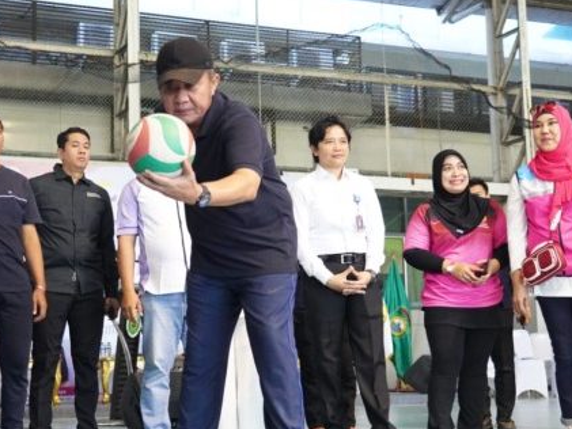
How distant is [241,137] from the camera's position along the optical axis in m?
3.14

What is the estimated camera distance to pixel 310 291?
4.68 metres

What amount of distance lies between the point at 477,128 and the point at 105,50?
5.02 m

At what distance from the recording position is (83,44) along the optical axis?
1080cm

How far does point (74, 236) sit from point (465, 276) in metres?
1.86

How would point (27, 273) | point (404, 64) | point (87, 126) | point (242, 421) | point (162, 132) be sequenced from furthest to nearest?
point (404, 64), point (87, 126), point (242, 421), point (27, 273), point (162, 132)

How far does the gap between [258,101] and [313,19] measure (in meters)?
1.44

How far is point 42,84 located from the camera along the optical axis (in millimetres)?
10570

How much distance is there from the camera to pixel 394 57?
1244cm

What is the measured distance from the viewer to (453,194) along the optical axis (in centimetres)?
481

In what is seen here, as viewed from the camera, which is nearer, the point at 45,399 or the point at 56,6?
the point at 45,399

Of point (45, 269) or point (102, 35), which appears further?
point (102, 35)

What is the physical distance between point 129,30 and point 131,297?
6342 mm

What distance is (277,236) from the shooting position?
10.9ft

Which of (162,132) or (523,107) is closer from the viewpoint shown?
(162,132)

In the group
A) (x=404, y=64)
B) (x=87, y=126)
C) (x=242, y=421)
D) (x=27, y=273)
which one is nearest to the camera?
(x=27, y=273)

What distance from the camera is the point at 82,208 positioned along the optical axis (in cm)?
484

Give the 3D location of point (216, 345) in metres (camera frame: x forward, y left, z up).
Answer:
(3.38, 0.24, -0.45)

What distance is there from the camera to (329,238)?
4720 millimetres

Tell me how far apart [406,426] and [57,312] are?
2772mm

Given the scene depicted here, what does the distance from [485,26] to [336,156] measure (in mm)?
8994

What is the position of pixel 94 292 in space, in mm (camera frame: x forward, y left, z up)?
(4769, 932, -380)

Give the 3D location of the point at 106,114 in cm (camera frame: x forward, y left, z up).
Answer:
(1080, 197, 110)
